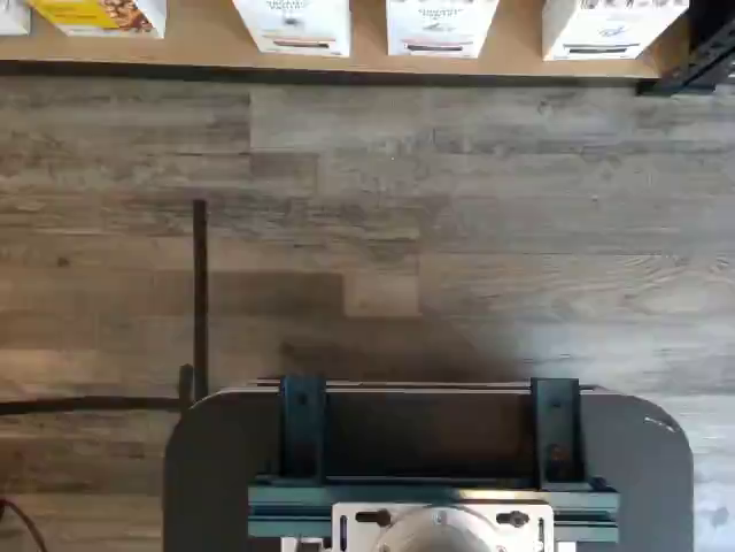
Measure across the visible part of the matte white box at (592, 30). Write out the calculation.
Real span ≈ 15.7 cm
Endpoints: (542, 30), (663, 30)
Apparent span = 663 - 542 = 121 px
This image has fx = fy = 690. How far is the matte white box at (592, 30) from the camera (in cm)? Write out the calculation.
Depth = focal length × real span / apparent span = 690 × 15.7 / 121 = 89.5 cm
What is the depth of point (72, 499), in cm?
102.5
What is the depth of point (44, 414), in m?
1.028
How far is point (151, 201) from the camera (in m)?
1.017
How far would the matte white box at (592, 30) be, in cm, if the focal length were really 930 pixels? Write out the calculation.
Depth = focal length × real span / apparent span = 930 × 15.7 / 121 = 120.7 cm
